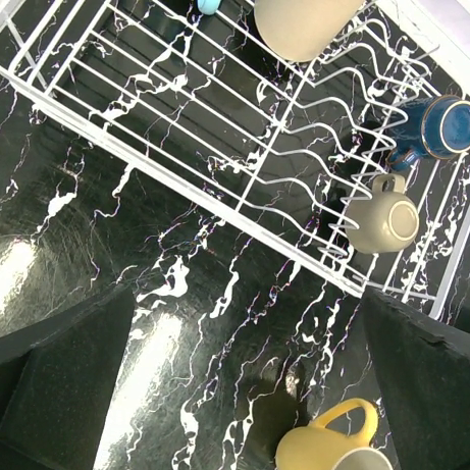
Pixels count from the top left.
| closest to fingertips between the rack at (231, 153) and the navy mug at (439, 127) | the rack |
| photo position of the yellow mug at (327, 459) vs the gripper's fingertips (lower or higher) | lower |
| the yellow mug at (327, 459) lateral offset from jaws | right: 2.7 in |
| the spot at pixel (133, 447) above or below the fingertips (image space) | below |
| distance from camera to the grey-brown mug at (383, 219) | 15.3 in |
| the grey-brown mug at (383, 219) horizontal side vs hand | right |
